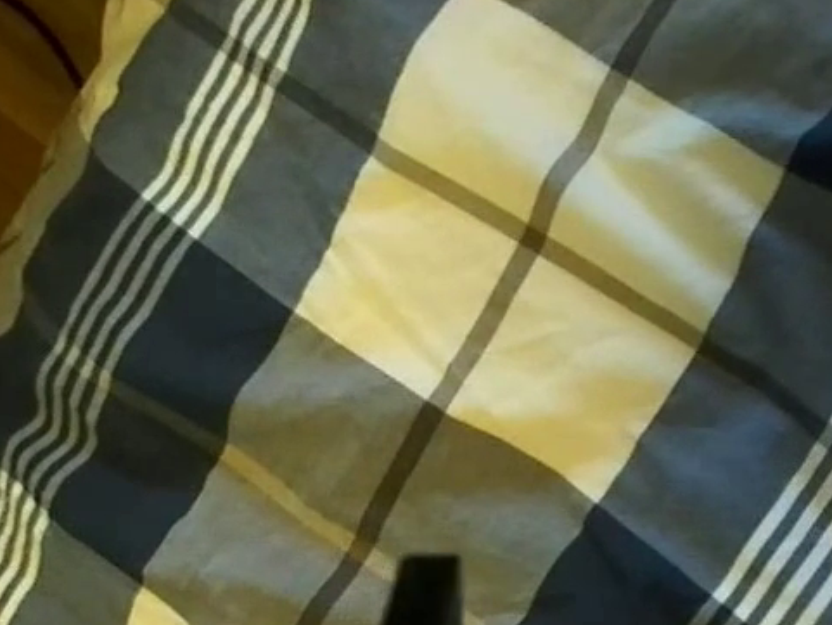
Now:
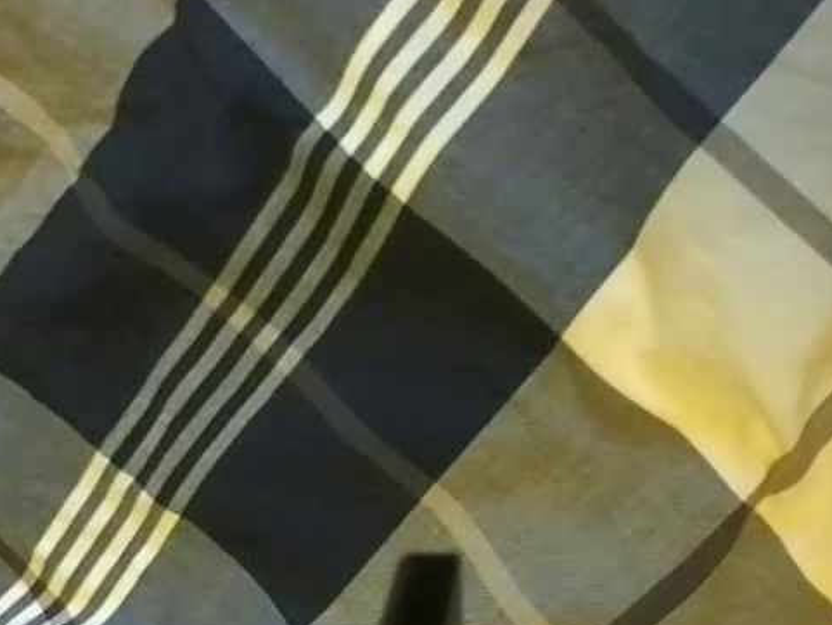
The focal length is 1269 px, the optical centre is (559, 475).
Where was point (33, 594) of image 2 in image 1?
out of view
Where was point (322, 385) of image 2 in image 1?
out of view
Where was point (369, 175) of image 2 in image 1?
out of view
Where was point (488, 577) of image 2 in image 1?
out of view
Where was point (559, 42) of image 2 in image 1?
out of view
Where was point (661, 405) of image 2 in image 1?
out of view
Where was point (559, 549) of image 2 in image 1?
out of view
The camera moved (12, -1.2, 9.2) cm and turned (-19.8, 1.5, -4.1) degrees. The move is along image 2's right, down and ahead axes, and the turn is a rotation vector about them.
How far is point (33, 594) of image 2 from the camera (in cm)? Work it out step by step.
Match in image 1: out of view, so can't triangulate
Depth by eye ≈ 49.5 cm
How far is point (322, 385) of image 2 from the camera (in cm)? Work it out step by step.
Match in image 1: out of view, so can't triangulate
Depth by eye ≈ 42.0 cm
